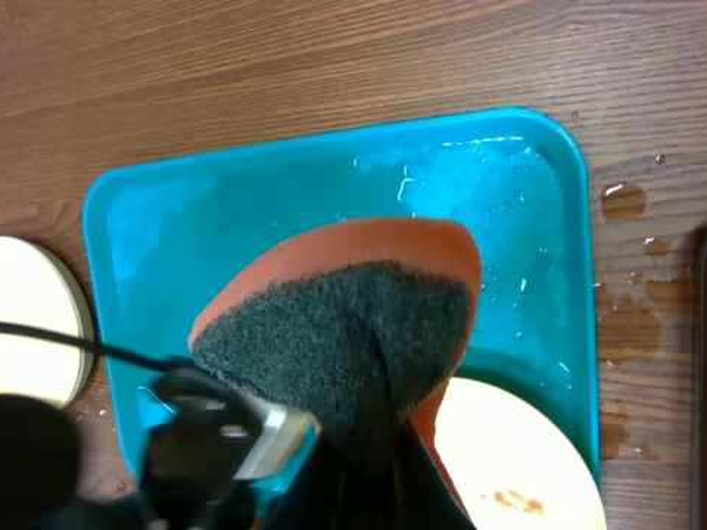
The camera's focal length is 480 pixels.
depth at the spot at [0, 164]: 48.9cm
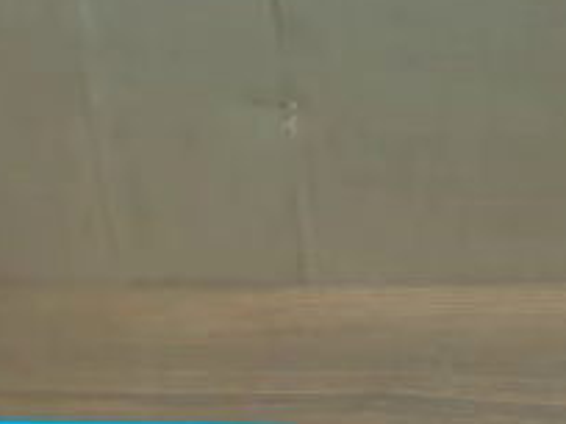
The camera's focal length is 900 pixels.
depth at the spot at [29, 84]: 68.1cm
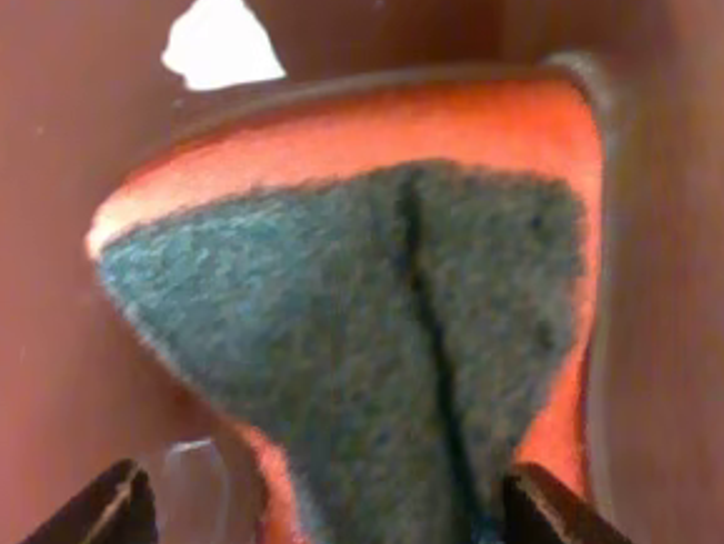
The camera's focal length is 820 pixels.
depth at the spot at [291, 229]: 7.6cm
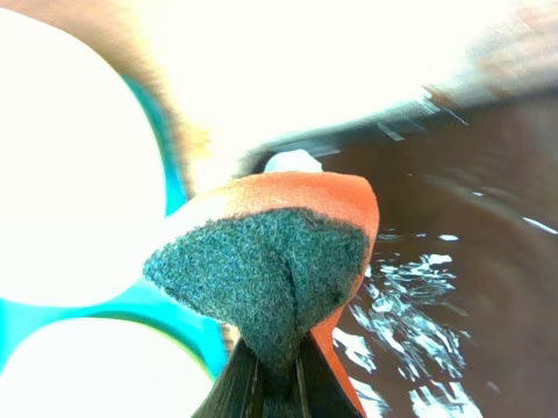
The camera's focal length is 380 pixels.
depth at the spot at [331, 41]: 21.3cm
